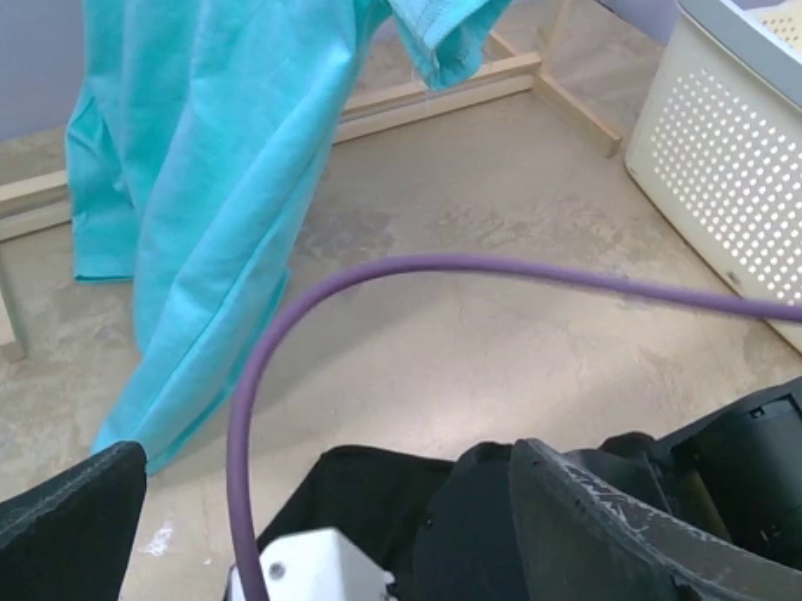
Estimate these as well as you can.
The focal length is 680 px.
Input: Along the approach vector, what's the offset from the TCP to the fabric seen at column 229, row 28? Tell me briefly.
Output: The fabric seen at column 229, row 28: 0.296 meters.
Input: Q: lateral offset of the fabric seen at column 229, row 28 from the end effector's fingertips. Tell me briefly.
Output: 0.064 meters to the left, roughly.
